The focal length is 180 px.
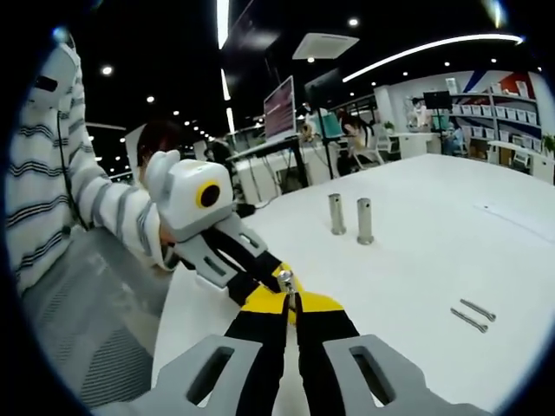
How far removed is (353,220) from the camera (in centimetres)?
32.2

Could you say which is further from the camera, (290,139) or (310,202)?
(290,139)

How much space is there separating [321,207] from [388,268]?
242 mm

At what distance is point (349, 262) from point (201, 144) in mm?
5124

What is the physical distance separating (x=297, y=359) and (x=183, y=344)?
127 mm

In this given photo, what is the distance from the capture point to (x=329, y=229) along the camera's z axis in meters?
0.32

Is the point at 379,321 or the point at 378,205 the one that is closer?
the point at 379,321

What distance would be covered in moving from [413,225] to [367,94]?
627.9 cm

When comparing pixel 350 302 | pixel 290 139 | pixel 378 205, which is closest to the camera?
pixel 350 302

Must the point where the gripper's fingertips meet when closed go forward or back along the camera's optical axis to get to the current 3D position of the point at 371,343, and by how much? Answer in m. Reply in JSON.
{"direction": "back", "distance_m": 0.078}

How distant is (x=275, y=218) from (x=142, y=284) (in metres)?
0.31

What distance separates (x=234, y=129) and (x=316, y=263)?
5.33 m

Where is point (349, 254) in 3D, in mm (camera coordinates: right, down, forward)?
(85, 58, 238)

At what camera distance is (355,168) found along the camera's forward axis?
2162mm

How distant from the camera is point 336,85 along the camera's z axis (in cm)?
150.8

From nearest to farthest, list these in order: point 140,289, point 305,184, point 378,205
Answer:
point 140,289 → point 378,205 → point 305,184

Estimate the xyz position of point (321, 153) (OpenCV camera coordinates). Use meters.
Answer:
(0.398, -0.668, 2.016)

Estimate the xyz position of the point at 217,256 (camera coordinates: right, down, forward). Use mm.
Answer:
(-64, 42, 158)

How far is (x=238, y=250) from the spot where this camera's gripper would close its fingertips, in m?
0.08

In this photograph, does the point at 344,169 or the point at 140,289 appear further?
the point at 344,169

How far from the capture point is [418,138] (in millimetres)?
2412

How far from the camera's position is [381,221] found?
0.29m

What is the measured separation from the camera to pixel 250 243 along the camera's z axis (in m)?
0.18

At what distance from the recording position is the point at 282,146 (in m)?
0.71

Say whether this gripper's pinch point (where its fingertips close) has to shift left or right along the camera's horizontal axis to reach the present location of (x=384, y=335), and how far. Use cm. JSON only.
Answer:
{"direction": "right", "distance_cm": 8.0}

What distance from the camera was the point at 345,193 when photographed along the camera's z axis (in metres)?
0.46

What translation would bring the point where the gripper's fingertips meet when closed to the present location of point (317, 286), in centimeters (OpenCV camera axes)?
(3.2, 2.4, 7.3)
